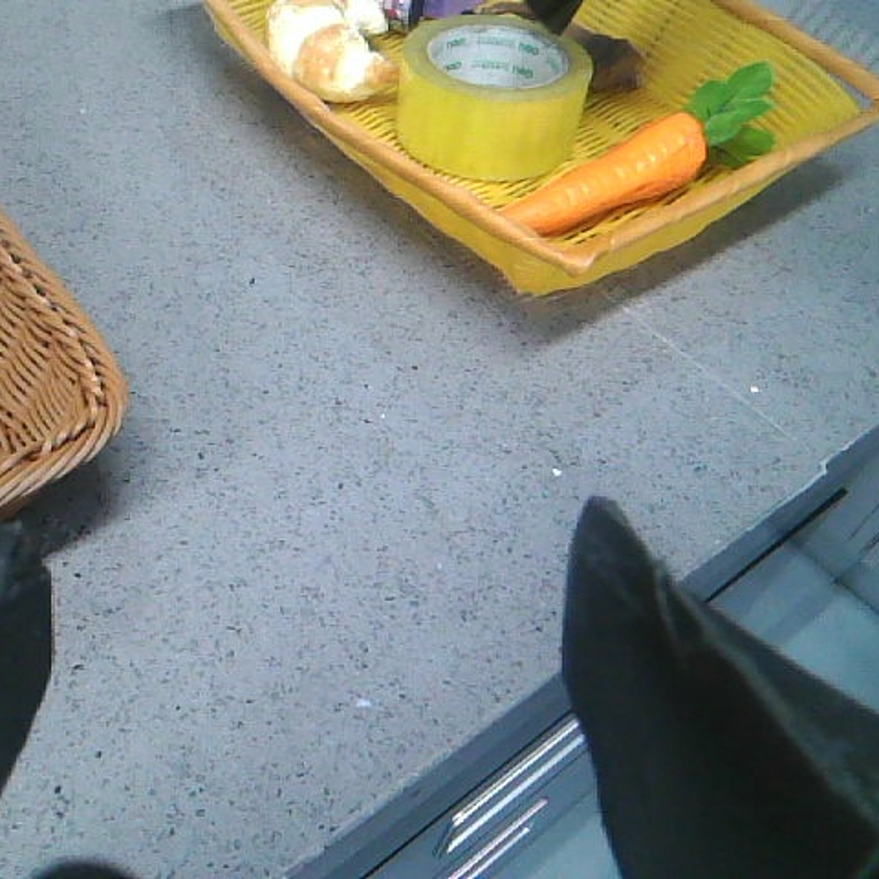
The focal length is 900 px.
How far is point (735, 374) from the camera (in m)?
0.442
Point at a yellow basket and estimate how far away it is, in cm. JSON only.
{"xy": [693, 41], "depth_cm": 58.5}
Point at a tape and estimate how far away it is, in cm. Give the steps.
Pixel: (510, 127)
Edges: (399, 88), (581, 106)
Size in the image = √((581 − 399)² + (106 − 88)²) = 183 px
Physical size ≈ 10.4 cm
Depth = focal length × physical size ÷ size in the image = 900 × 10.4 ÷ 183 = 51.1 cm
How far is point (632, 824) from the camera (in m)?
0.095
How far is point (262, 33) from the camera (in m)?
0.574
